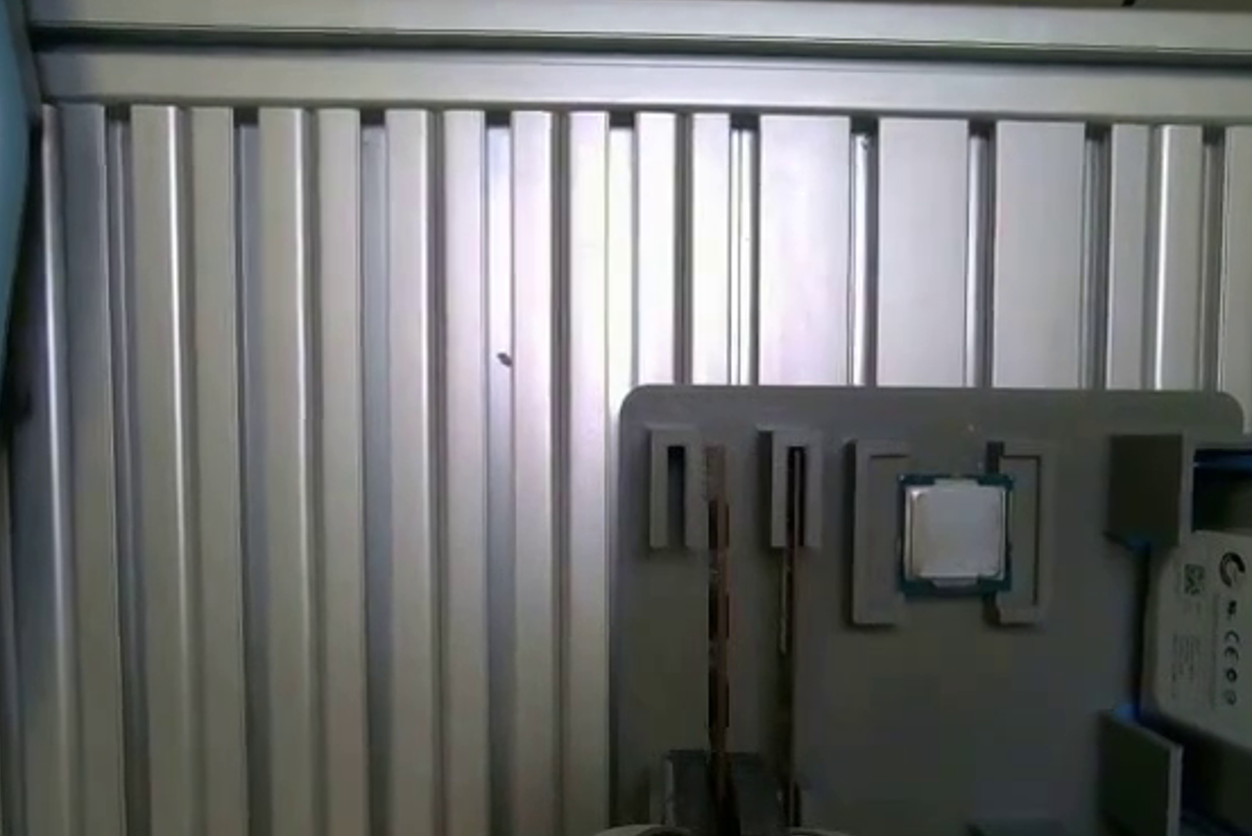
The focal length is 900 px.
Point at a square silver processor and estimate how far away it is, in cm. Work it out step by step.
Position in the image: (954, 524)
Edges: (955, 479), (955, 585)
Size in the image = 585 - 479 = 106 px
Actual size: about 3.3 cm
Distance from the camera = focal length * actual size / size in the image = 900 * 3.3 / 106 = 28.0 cm
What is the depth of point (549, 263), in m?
0.29
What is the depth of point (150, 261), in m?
0.28
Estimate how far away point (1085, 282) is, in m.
0.30
